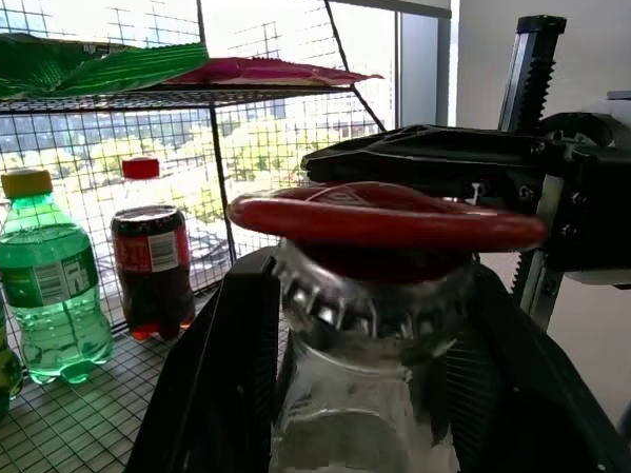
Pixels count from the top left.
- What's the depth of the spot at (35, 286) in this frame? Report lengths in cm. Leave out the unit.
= 28.2
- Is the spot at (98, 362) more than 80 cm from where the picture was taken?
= no
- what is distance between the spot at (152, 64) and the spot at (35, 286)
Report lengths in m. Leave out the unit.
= 0.203
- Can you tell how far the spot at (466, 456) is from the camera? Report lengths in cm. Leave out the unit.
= 7.6
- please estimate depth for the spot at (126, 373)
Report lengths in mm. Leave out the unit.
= 330
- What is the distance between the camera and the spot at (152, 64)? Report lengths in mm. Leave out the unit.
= 161
